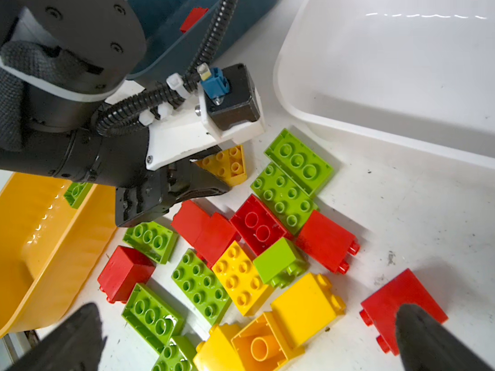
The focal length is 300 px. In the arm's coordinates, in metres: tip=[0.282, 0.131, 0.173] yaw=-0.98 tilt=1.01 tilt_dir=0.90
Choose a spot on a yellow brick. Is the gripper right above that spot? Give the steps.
Yellow brick: pixel (308, 306)
Going straight down, the gripper lands at: (331, 314)
Error right in the picture ≈ -0.015 m
Error up in the picture ≈ 0.004 m
Picture right, in the arm's axes = (cos(yaw), sin(yaw)) = (cos(-0.98), sin(-0.98)) = (0.557, -0.830)
Picture up, in the arm's axes = (-sin(yaw), cos(yaw)) = (0.830, 0.557)
Move = error right * picture right + error up * picture up = -0.015 * (0.557, -0.830) + 0.004 * (0.830, 0.557) = (-0.005, 0.015) m
Goal = tip + move = (0.282, 0.131) + (-0.005, 0.015) = (0.277, 0.146) m
Distance to move = sqrt((-0.005)^2 + 0.015^2) = 0.016 m
Lined up (within 0.02 m)? 0.016 < 0.02, so yes
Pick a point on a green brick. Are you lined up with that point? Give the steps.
Green brick: pixel (196, 280)
Going straight down, the gripper lands at: (331, 314)
Error right in the picture ≈ -0.125 m
Error up in the picture ≈ 0.027 m
Picture right, in the arm's axes = (cos(yaw), sin(yaw)) = (cos(-0.98), sin(-0.98)) = (0.557, -0.830)
Picture up, in the arm's axes = (-sin(yaw), cos(yaw)) = (0.830, 0.557)
Move = error right * picture right + error up * picture up = -0.125 * (0.557, -0.830) + 0.027 * (0.830, 0.557) = (-0.047, 0.119) m
Goal = tip + move = (0.282, 0.131) + (-0.047, 0.119) = (0.235, 0.250) m
Distance to move = sqrt((-0.047)^2 + 0.119^2) = 0.128 m
Lined up (within 0.02 m)? 0.128 >= 0.02, so no
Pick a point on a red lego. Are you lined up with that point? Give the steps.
Red lego: pixel (326, 241)
Going straight down, the gripper lands at: (331, 314)
Error right in the picture ≈ -0.001 m
Error up in the picture ≈ 0.047 m
Picture right, in the arm's axes = (cos(yaw), sin(yaw)) = (cos(-0.98), sin(-0.98)) = (0.557, -0.830)
Picture up, in the arm's axes = (-sin(yaw), cos(yaw)) = (0.830, 0.557)
Move = error right * picture right + error up * picture up = -0.001 * (0.557, -0.830) + 0.047 * (0.830, 0.557) = (0.038, 0.027) m
Goal = tip + move = (0.282, 0.131) + (0.038, 0.027) = (0.320, 0.158) m
Distance to move = sqrt(0.038^2 + 0.027^2) = 0.047 m
Lined up (within 0.02 m)? 0.047 >= 0.02, so no
